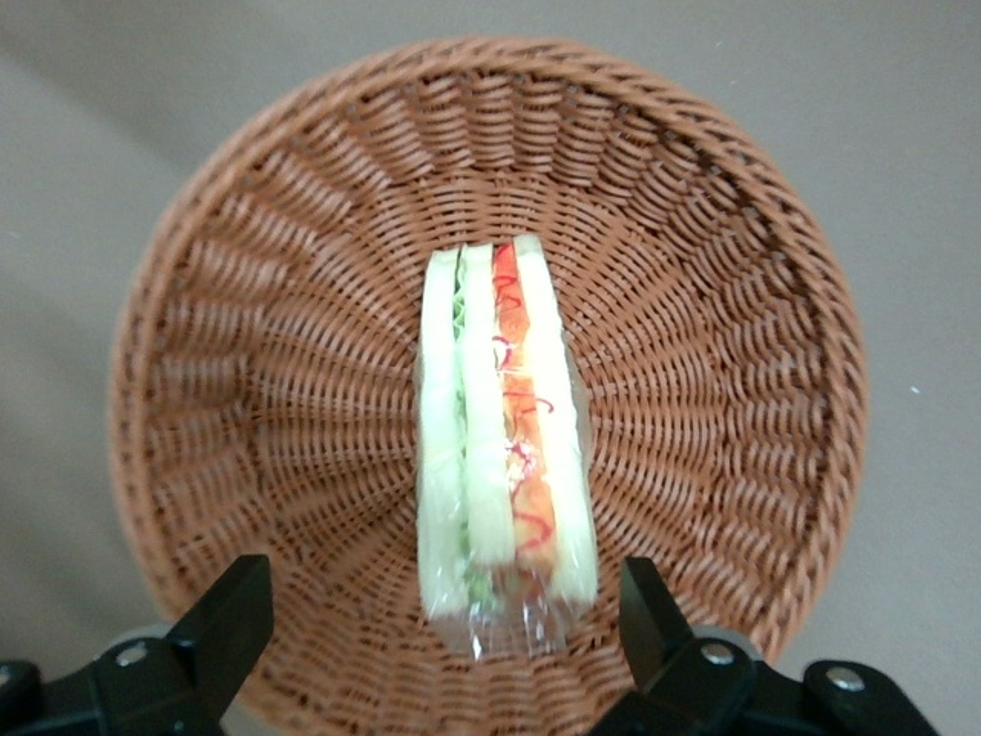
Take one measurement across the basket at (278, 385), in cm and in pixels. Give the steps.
Real size ≈ 29.1 cm
Edge pixels: (112, 387), (866, 387)
Size in the image = 866 - 112 = 754 px
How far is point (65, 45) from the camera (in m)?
0.267
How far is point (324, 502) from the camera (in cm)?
27.0
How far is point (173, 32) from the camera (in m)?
0.270
